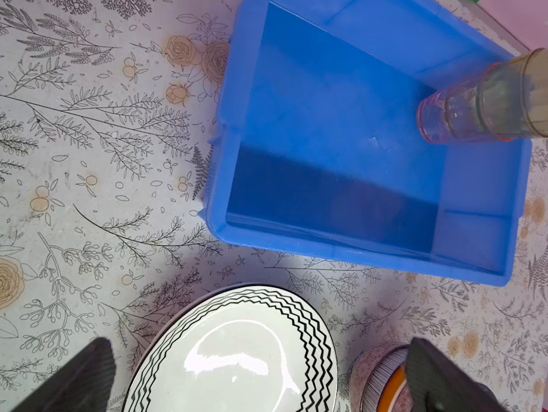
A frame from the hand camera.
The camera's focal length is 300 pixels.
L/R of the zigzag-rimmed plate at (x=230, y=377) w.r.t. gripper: left
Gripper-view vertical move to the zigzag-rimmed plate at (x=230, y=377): down
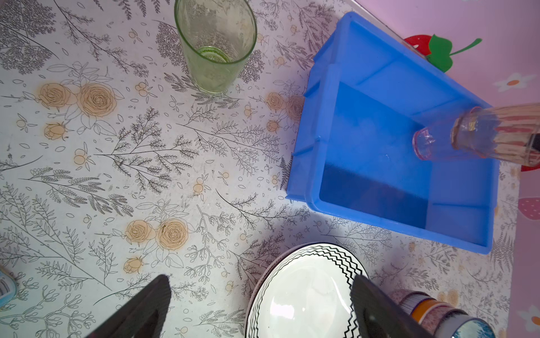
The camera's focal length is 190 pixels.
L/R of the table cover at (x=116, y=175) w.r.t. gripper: left
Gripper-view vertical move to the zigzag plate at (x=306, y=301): down
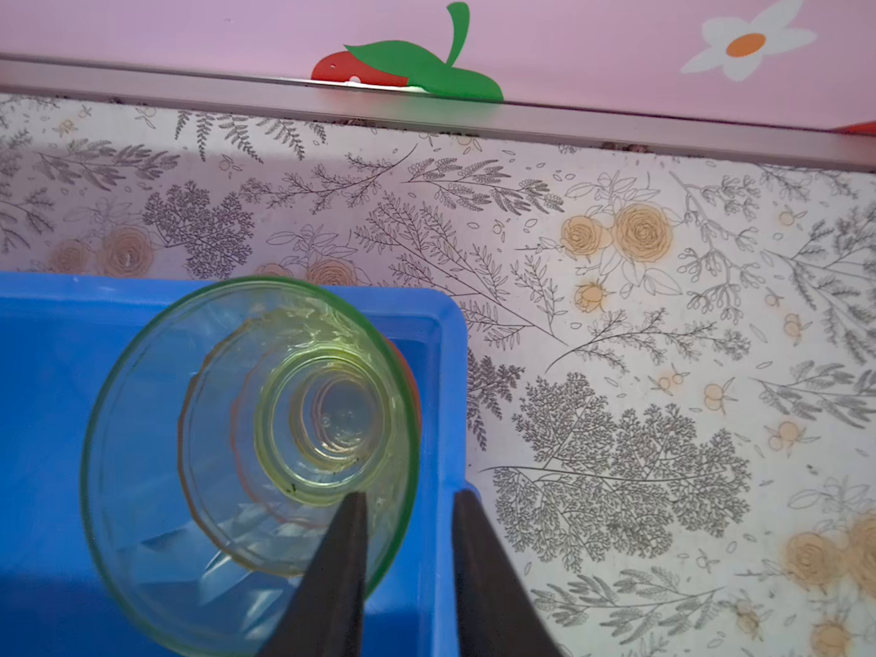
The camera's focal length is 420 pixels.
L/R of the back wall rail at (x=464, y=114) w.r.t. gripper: right
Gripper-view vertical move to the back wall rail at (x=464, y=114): up
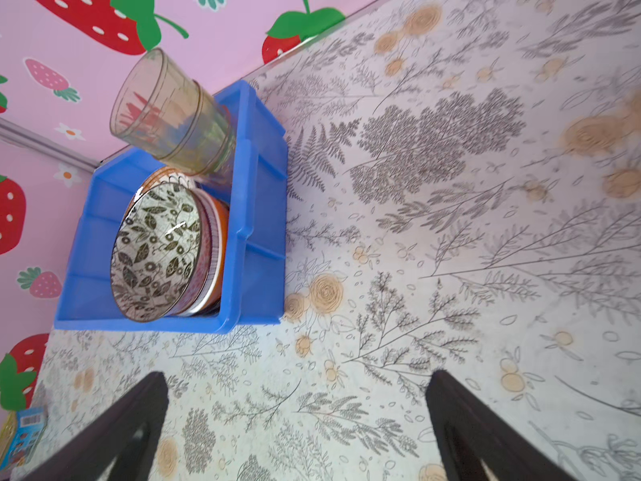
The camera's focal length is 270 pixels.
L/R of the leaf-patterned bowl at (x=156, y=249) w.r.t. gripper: left
